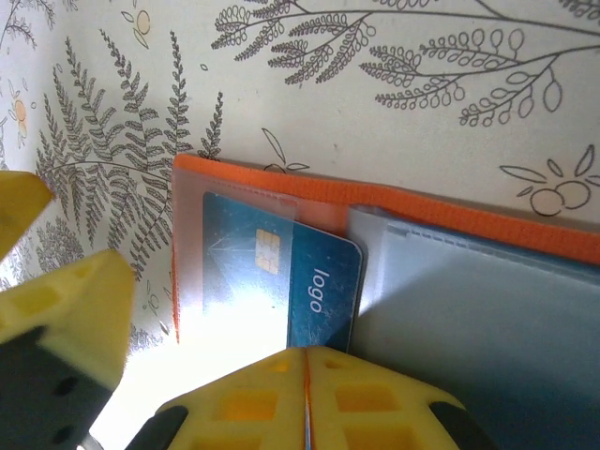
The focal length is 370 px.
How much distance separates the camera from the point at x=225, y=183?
about 10.7 cm
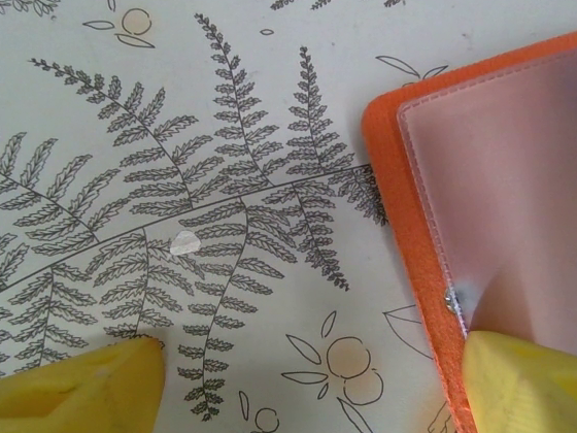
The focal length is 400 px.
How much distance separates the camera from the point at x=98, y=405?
about 7.0 cm
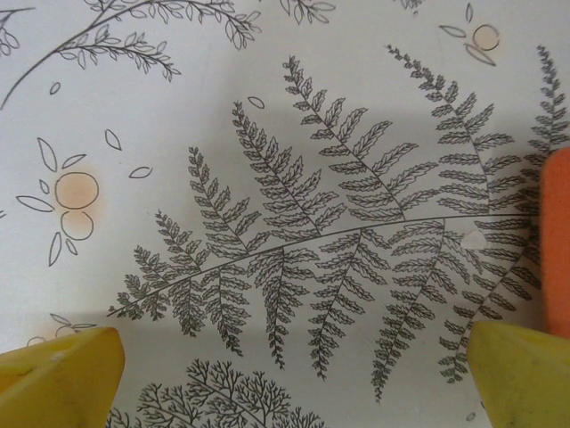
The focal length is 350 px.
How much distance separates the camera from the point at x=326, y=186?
about 10.0 cm
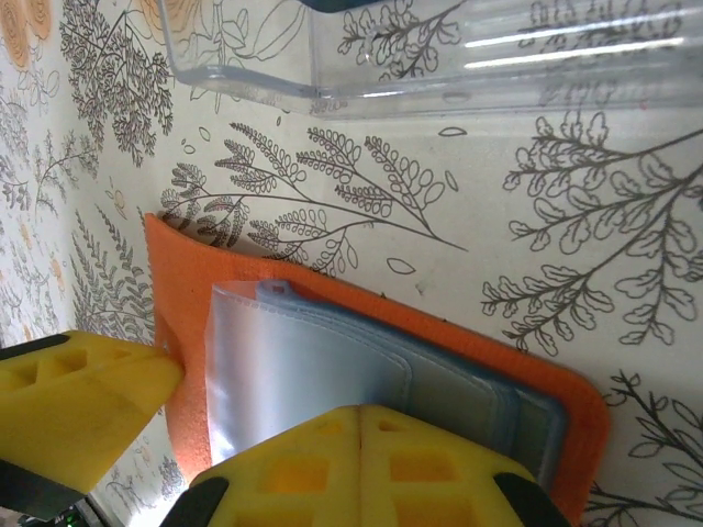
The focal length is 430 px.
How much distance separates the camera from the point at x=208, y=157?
about 12.0 cm
